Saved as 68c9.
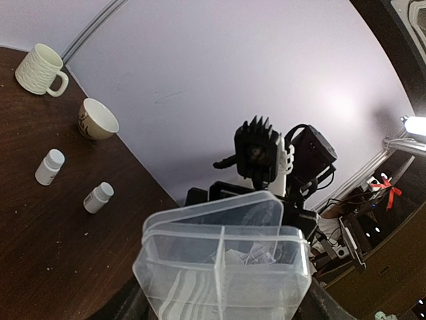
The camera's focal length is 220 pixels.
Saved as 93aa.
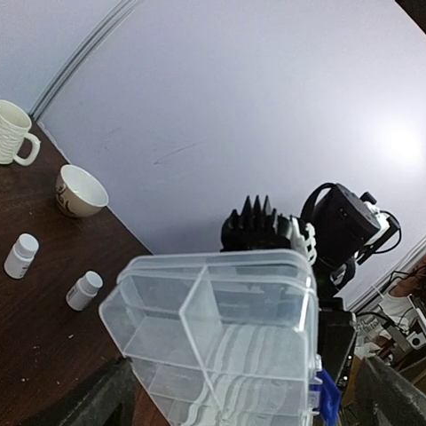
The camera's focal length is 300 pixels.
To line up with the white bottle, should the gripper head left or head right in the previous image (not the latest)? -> left
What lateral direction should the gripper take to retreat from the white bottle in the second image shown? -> right
